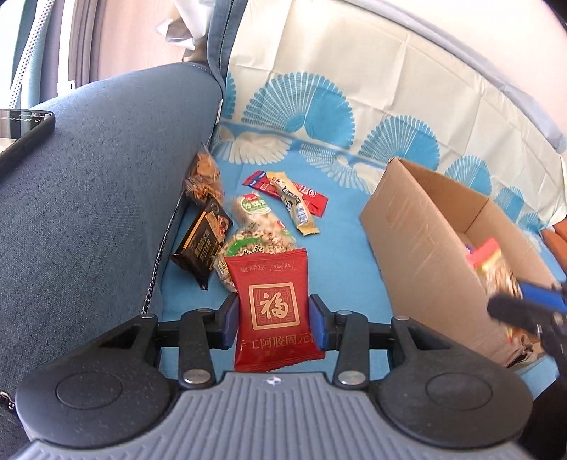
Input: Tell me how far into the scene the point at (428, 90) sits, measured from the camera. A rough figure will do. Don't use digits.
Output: Five hundred forty-two millimetres.
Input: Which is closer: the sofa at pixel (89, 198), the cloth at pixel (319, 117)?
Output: The sofa.
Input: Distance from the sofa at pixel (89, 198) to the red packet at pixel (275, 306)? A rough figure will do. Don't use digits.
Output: One hundred twenty-two millimetres.
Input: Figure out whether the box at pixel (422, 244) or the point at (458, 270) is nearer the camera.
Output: The point at (458, 270).
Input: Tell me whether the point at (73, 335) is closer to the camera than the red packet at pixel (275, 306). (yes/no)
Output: Yes.
